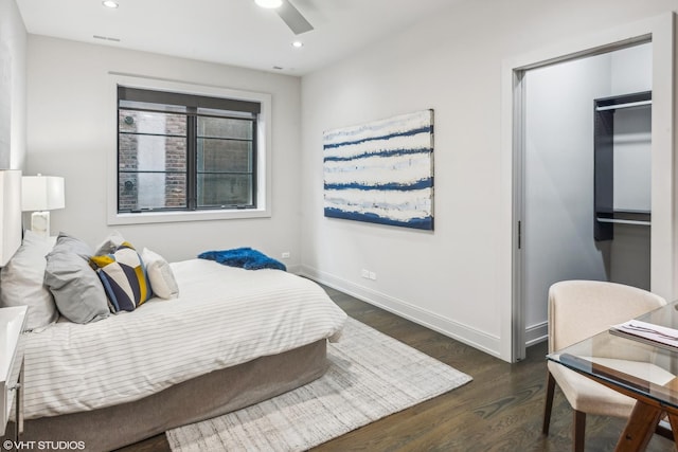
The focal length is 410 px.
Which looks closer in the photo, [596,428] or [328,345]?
[596,428]

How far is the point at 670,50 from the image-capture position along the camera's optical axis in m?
2.06

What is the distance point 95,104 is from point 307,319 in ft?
11.2

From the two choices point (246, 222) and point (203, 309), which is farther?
point (246, 222)

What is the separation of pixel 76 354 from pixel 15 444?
44 cm

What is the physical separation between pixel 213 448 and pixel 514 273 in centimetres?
223

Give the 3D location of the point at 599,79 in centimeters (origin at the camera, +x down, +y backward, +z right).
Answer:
(-130, -361, 231)

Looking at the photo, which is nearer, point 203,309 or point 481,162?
point 203,309

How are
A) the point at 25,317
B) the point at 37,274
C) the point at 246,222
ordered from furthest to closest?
the point at 246,222 > the point at 37,274 > the point at 25,317

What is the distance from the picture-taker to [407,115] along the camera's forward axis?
12.2ft

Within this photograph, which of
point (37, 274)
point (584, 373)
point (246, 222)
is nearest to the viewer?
point (584, 373)

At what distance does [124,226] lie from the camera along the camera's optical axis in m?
4.45

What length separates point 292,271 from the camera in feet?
18.5

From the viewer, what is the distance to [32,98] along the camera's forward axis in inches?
153

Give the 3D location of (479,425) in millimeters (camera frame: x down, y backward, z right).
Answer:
(1077, -2193, 759)

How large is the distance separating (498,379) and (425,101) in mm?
2318

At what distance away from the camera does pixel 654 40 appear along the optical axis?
2129mm

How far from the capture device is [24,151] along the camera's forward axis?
3762 millimetres

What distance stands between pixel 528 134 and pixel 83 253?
126 inches

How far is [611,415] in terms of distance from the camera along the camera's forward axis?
1617mm

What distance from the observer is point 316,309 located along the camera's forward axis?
8.41ft

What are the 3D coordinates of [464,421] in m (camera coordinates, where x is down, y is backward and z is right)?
(1.08, -2.23, 0.69)

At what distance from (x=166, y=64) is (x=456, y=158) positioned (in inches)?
134
